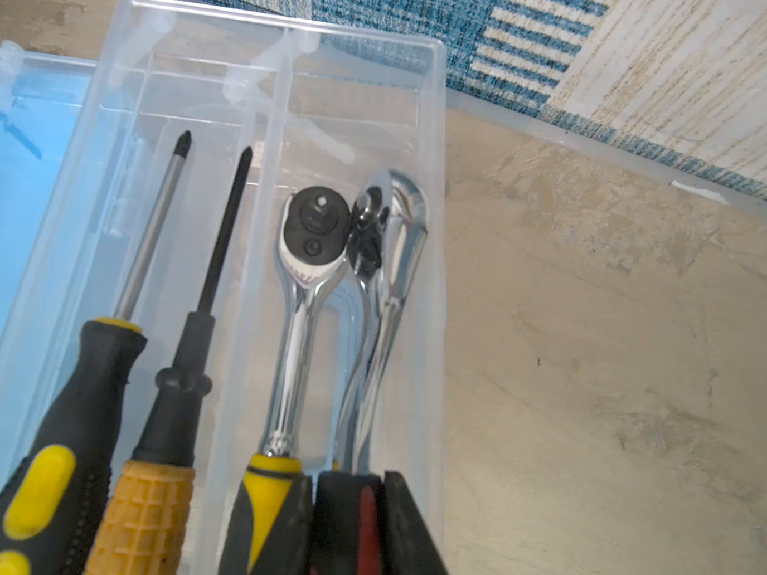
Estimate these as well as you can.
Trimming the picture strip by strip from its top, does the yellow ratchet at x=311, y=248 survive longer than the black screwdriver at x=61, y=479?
no
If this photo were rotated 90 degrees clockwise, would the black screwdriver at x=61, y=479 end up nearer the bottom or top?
top
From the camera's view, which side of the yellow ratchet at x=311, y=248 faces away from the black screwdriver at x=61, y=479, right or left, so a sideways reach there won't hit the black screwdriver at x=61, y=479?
right
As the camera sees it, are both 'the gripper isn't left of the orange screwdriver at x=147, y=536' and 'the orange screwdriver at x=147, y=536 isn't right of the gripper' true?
yes
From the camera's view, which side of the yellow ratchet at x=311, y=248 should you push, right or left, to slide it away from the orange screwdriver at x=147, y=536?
left
